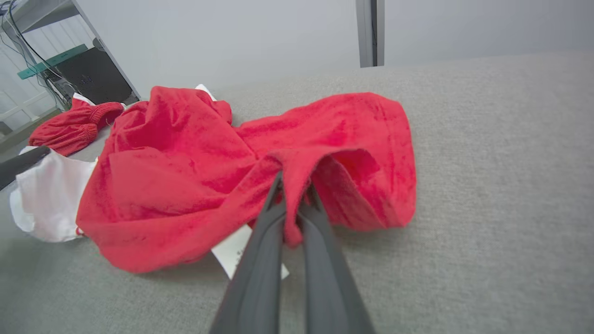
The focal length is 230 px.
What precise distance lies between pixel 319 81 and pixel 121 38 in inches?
35.84

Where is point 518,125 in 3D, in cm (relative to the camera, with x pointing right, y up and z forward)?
(18.4, 3.2, 17.9)

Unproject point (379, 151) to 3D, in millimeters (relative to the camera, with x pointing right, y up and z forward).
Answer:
(65, 10, 175)

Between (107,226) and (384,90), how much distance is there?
313 millimetres

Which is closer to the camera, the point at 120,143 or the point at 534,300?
the point at 534,300

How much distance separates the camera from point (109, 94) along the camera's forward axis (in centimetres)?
181.9

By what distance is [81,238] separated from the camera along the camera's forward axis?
0.708ft

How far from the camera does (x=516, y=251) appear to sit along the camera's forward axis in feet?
0.382

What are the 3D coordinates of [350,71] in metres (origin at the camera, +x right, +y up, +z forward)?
(0.087, 0.148, 0.356)

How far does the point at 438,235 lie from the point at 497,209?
0.041 m

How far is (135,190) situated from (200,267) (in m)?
0.093

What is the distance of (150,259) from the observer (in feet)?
0.541

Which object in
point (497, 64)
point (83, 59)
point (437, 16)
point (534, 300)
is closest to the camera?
point (534, 300)

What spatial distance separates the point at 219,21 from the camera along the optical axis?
0.666 metres

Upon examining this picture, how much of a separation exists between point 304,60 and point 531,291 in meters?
0.677

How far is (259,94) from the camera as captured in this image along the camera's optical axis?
0.359 metres

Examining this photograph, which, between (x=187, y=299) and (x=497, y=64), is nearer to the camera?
(x=187, y=299)

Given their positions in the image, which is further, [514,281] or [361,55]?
[361,55]

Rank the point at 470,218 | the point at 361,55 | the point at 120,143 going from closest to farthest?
1. the point at 470,218
2. the point at 120,143
3. the point at 361,55

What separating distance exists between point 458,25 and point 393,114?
492mm

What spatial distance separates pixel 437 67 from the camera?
0.973ft

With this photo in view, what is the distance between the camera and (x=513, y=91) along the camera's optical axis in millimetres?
216

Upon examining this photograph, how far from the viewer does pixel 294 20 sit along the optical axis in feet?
1.968
